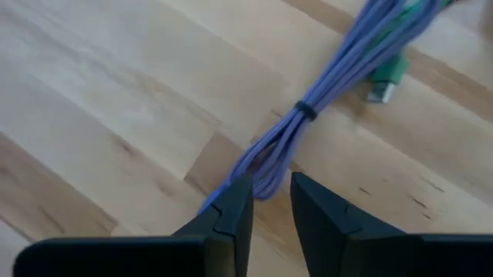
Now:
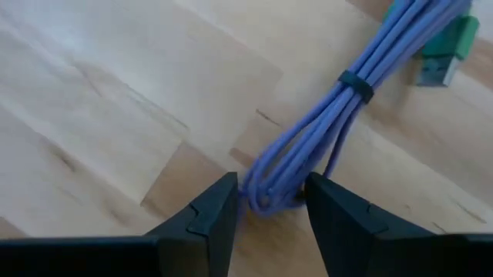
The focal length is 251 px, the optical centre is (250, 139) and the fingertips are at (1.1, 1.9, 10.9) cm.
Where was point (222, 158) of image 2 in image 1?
[245, 144]
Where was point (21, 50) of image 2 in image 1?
[94, 65]
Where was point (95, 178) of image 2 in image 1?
[149, 162]
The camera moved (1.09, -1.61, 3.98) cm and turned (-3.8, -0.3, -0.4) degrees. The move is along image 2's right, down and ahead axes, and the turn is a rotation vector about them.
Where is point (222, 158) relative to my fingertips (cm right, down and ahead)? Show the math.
Same point in image 1: (245, 144)
Lens distortion: small
With the camera's turn undone = (245, 144) rotated by (3.8, 0.3, 0.4) degrees = (246, 127)
Disparity in y = 127 − 158 = -31 px
Pixels from centre = 127 − 139 = -12 px
Depth = (focal length × move down − pixels from centre × move ahead) / disparity = (251 × (-1.61) − (-12) × 3.98) / (-31) = (-404.11 − (-47.76)) / (-31) = -356.35 / (-31) = 11.5 cm
Right of the camera = (x − centre x) × depth / focal length = (222 − 250) × 11.5 / 251 = -1.3 cm
Down from the camera = (y − centre y) × depth / focal length = (158 − 139) × 11.5 / 251 = 0.9 cm
Offset = (right, down, depth) − fingertips = (-1.3, 0.9, 11.5) − (1.1, 1.9, 10.9) = (-2.4, -1.0, 0.6) cm
Between the fingers? maybe
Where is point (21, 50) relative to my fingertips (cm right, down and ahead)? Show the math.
Same point in image 1: (94, 65)
Lens distortion: small
With the camera's turn undone = (94, 65) rotated by (3.8, 0.3, 0.4) degrees = (93, 46)
Disparity in x = 93 − 21 = 72 px
Pixels from centre = 93 − 250 = -157 px
Depth = (focal length × move right − pixels from centre × move ahead) / disparity = (251 × 1.09 − (-157) × 3.98) / 72 = (273.59 − (-624.86)) / 72 = 898.45 / 72 = 12.5 cm
Right of the camera ≈ -11.6 cm
Down from the camera ≈ -4.5 cm
Offset = (right, down, depth) − fingertips = (-11.6, -4.5, 12.5) − (1.1, 1.9, 10.9) = (-12.7, -6.4, 1.6) cm
Between the fingers? no
